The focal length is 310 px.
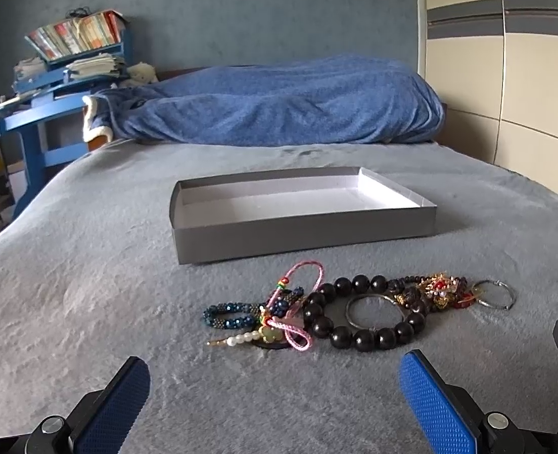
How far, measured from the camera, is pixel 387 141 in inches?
43.97

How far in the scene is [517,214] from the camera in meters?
0.442

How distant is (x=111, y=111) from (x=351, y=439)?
46.90 inches

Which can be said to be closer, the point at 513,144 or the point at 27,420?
the point at 27,420

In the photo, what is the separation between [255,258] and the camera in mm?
293

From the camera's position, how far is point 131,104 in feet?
3.495

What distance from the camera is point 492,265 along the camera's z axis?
11.08 inches

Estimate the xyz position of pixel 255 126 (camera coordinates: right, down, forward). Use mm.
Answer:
(-82, -360, 1076)

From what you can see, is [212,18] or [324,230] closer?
[324,230]

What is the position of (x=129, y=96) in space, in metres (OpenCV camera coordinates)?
(-0.628, -0.578, 1.149)

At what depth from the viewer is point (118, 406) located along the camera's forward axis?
0.074 meters

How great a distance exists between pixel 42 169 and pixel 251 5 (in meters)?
1.645

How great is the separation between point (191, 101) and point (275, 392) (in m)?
1.147

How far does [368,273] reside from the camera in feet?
0.883

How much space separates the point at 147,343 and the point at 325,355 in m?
0.118

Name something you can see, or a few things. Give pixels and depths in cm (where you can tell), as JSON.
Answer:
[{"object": "thin metal bangle", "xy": [496, 295]}, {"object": "pink cord bracelet", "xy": [291, 328]}, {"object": "dark blue bead bracelet", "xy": [227, 316]}, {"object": "shallow grey box", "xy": [300, 235], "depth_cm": 29.6}, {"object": "black bead bracelet", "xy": [369, 313]}, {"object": "rumpled blue blanket", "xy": [275, 108], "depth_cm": 108.6}]

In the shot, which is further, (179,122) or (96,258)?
(179,122)

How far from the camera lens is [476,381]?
0.145 meters
